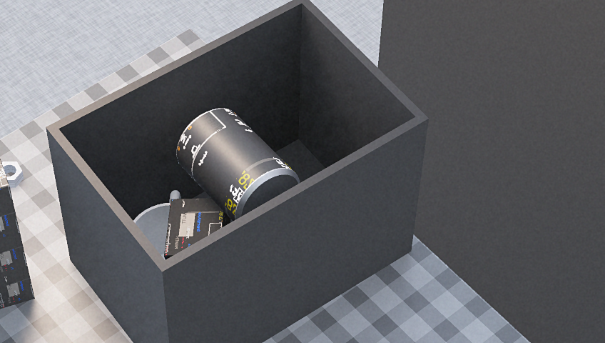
The Euclidean distance from the can @ (232, 163) to the nut @ (14, 169) measures 35 cm.
The can @ (232, 163) lies at roughly 139 cm from the camera.
Pixel (345, 292) lies at roughly 155 cm from the camera.
